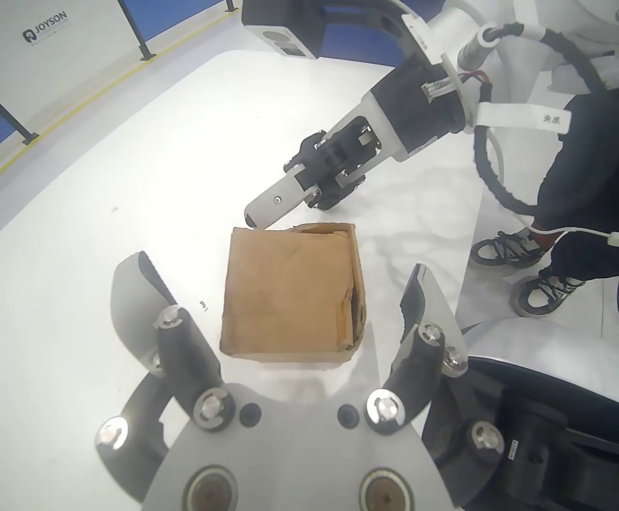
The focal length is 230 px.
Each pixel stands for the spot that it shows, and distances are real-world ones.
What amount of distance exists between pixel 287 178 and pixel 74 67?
3.29m

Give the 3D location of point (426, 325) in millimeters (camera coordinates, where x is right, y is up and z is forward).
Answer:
(48, -27, 87)

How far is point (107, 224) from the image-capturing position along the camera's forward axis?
11.65 inches

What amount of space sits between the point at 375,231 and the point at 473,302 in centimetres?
88.8

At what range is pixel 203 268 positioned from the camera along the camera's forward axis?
0.25m

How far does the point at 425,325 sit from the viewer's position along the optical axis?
87 mm

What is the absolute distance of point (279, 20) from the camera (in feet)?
0.42

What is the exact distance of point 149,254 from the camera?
0.27 metres

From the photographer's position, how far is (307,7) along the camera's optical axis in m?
0.13

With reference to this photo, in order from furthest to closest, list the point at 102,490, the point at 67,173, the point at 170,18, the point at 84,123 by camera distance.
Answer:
the point at 170,18 > the point at 84,123 > the point at 67,173 > the point at 102,490

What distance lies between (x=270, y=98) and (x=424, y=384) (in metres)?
0.46

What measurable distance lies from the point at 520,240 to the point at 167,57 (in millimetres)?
3406

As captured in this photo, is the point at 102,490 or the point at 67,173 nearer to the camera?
the point at 102,490

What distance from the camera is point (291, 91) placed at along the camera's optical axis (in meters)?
0.40

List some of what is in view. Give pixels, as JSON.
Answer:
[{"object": "carton", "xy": [290, 295]}]

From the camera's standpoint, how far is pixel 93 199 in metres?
0.32

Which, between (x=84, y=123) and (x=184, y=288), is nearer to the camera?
(x=184, y=288)

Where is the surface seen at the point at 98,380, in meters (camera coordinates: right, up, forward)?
(-0.190, -0.117, 0.204)
